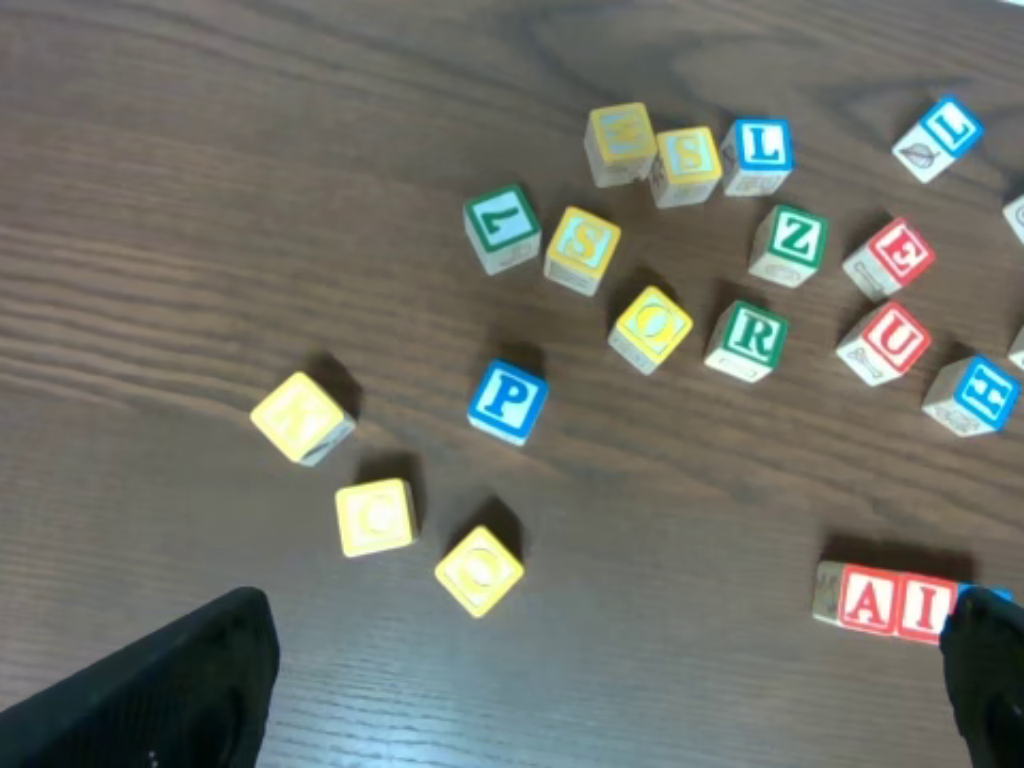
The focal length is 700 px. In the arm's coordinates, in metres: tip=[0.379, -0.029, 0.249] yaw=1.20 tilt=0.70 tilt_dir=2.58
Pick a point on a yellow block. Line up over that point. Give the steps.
Yellow block: pixel (478, 572)
Going straight down, the gripper lands at: (520, 569)
Gap right in the picture ≈ -0.019 m
Gap up in the picture ≈ -0.001 m
Picture right, in the arm's axes = (cos(yaw), sin(yaw)) = (cos(1.20), sin(1.20)) = (0.362, 0.932)
Picture up, in the arm's axes = (-sin(yaw), cos(yaw)) = (-0.932, 0.362)
Move = gap right * picture right + gap up * picture up = -0.019 * (0.362, 0.932) + (-0.001) * (-0.932, 0.362) = (-0.006, -0.018) m
Target = tip + move = (0.379, -0.029) + (-0.006, -0.018) = (0.373, -0.047) m
Length of the move = sqrt((-0.006)^2 + (-0.018)^2) = 0.019 m
Lined up before moving (within 0.02 m)? 0.019 < 0.02, so yes
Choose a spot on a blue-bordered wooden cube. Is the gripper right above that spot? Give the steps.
Blue-bordered wooden cube: pixel (510, 395)
Going straight down, the gripper lands at: (520, 569)
Gap right in the picture ≈ -0.007 m
Gap up in the picture ≈ 0.080 m
Picture right, in the arm's axes = (cos(yaw), sin(yaw)) = (cos(1.20), sin(1.20)) = (0.362, 0.932)
Picture up, in the arm's axes = (-sin(yaw), cos(yaw)) = (-0.932, 0.362)
Move = gap right * picture right + gap up * picture up = -0.007 * (0.362, 0.932) + 0.080 * (-0.932, 0.362) = (-0.077, 0.022) m
Target = tip + move = (0.379, -0.029) + (-0.077, 0.022) = (0.302, -0.007) m
Length of the move = sqrt((-0.077)^2 + 0.022^2) = 0.080 m
Lined up (within 0.02 m)? 0.080 >= 0.02, so no
